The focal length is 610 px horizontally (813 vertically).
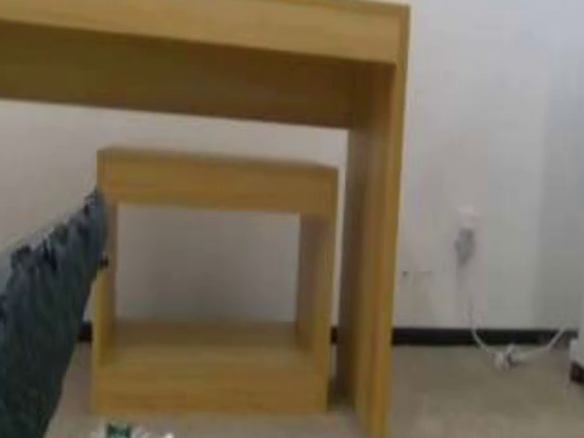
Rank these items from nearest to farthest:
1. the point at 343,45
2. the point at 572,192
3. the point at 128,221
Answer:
the point at 343,45 → the point at 128,221 → the point at 572,192

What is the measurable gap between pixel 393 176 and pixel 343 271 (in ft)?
1.270

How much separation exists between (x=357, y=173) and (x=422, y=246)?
0.578 m

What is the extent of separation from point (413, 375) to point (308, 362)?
40.4cm

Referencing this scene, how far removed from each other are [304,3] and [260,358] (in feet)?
2.270

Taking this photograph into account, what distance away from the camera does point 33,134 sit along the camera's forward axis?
1828 millimetres

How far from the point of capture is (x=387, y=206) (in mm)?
1375

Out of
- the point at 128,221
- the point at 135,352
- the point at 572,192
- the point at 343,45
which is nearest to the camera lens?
the point at 343,45

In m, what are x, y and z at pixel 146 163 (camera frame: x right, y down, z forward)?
(-0.338, -0.097, 1.425)

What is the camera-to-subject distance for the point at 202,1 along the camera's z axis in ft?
4.222

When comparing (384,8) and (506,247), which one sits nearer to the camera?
(384,8)

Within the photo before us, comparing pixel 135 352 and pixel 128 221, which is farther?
pixel 128 221

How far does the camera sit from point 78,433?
4.465ft

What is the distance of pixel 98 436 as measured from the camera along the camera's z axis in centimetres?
125.8

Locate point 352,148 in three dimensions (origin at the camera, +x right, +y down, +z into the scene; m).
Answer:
(0.165, -0.144, 1.647)

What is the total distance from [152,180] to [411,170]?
0.959 meters

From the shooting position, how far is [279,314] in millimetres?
1999

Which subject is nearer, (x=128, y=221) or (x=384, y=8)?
(x=384, y=8)

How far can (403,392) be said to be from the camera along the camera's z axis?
1703 mm

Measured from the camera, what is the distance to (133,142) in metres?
1.882

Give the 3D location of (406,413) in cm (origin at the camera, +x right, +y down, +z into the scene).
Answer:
(30.1, 38.3, 158.3)

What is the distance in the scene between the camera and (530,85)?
82.72 inches

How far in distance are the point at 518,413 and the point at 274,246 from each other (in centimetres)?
82.7
